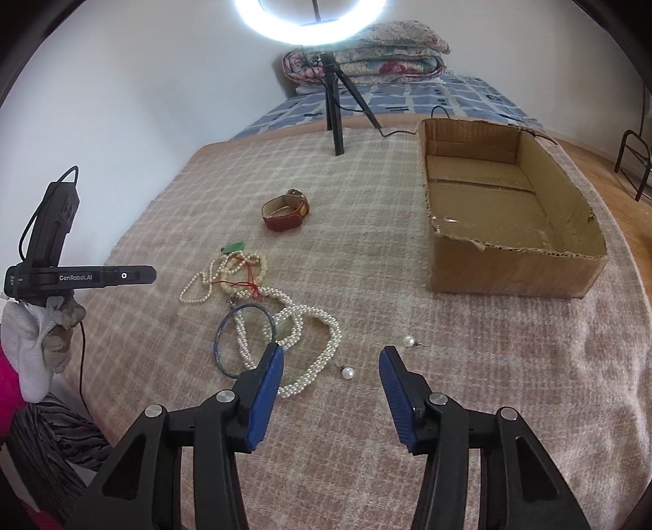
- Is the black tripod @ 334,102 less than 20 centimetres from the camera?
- No.
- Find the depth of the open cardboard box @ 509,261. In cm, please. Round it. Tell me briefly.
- The open cardboard box @ 509,261 appears at a camera distance of 14 centimetres.
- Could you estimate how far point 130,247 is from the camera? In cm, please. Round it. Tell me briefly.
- In camera coordinates, point 130,247 has a depth of 40 centimetres.
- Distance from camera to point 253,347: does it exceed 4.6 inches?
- Yes.
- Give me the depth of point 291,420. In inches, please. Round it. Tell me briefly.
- From the lens, point 291,420 is about 7 inches away.
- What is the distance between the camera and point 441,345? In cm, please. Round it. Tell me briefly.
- Relative to the camera, point 441,345 sits at a depth of 17 centimetres.
